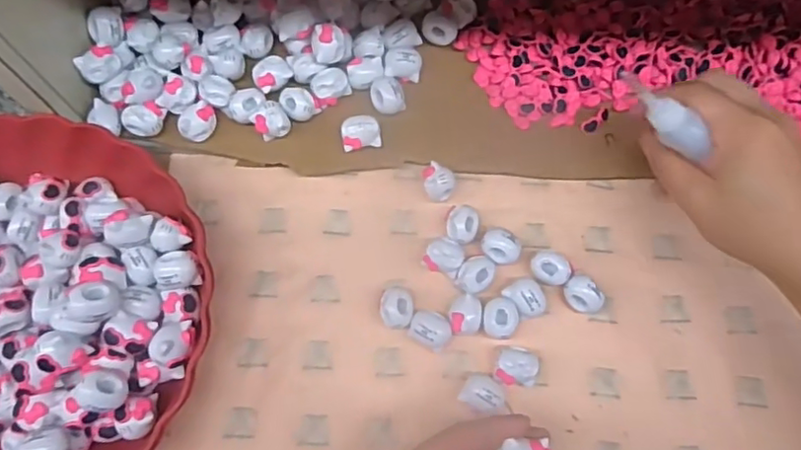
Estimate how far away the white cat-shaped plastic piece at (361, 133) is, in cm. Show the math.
Endpoints: (340, 133), (380, 133)
Actual size ≈ 2.7 cm
Size in the image = 380 - 340 = 40 px
Focal length ≈ 600 px
Distance = focal length * actual size / size in the image = 600 * 2.7 / 40 = 40.5 cm
